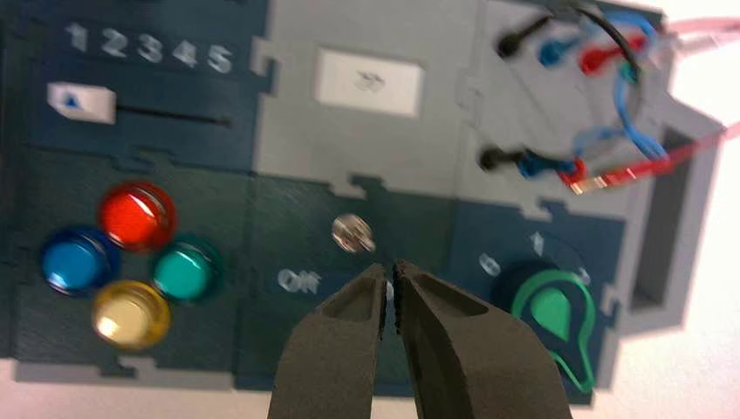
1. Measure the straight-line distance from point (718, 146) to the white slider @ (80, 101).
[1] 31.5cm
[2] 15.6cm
1
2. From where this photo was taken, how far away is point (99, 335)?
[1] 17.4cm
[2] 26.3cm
1
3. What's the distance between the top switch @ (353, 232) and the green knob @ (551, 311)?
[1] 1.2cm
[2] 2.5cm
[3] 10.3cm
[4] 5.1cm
3
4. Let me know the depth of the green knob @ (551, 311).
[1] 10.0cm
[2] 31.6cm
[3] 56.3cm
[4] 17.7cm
4
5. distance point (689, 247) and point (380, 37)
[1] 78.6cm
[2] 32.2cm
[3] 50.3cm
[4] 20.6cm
4
